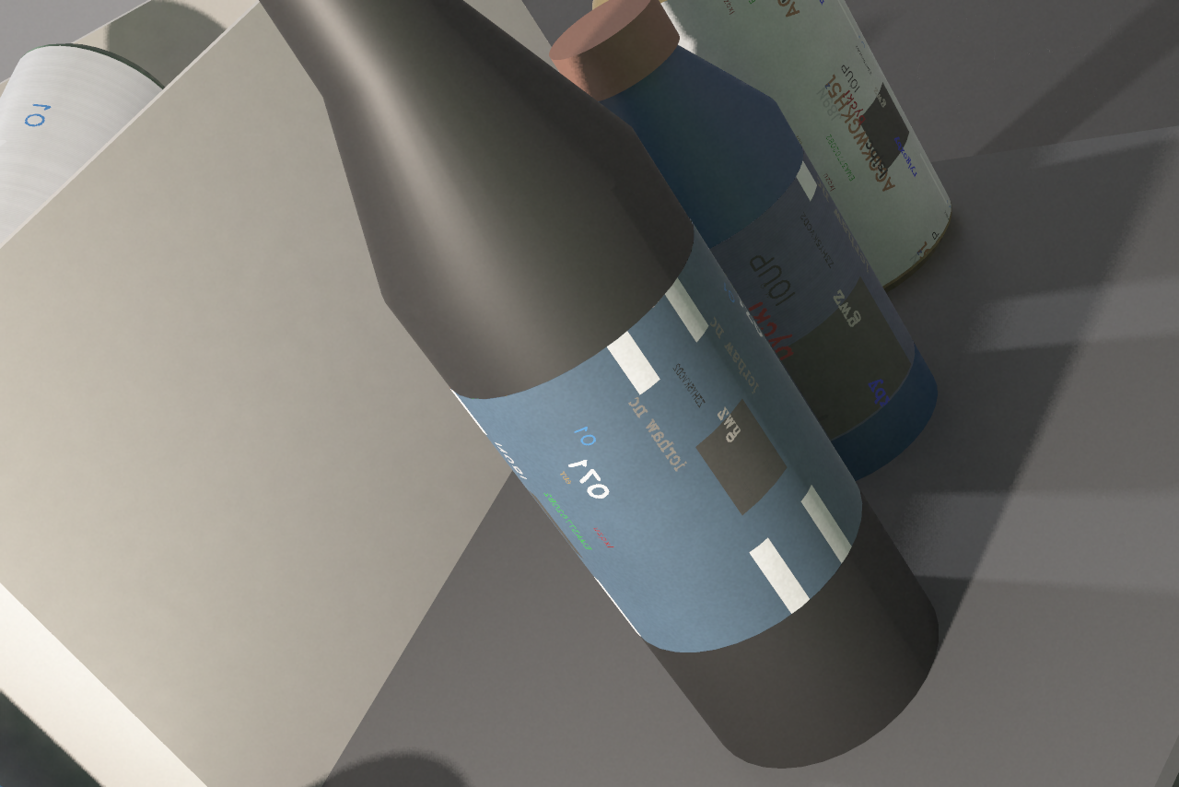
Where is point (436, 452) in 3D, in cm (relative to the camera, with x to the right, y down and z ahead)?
(-5.0, 1.9, 50.1)

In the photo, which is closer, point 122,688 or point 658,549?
point 658,549

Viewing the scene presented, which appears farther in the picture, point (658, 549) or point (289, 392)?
point (289, 392)

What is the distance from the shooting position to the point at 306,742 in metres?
0.442

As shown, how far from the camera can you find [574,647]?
0.428m

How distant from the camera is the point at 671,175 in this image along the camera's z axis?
0.374m

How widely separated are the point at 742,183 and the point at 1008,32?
2587mm

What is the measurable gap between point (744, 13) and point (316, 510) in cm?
19.1

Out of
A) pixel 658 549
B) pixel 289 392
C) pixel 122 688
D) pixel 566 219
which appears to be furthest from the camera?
pixel 289 392

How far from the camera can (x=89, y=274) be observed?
413 millimetres

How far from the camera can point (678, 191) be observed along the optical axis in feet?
1.227

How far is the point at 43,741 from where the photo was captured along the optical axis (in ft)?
1.441

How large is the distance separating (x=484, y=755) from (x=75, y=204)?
18.4 cm

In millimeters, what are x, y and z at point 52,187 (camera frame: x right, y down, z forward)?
(-185, -71, 529)

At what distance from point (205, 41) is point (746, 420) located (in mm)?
420

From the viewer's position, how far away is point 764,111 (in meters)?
0.383

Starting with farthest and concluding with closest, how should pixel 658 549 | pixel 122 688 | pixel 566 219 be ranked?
pixel 122 688 → pixel 658 549 → pixel 566 219

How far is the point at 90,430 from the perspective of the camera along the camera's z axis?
40.5cm

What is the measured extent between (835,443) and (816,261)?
52 millimetres

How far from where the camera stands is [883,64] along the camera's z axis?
2980mm

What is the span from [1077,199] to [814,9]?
9.9 cm

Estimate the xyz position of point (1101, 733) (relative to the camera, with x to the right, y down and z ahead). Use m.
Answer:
(0.102, 0.068, 0.307)

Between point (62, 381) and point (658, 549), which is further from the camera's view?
point (62, 381)
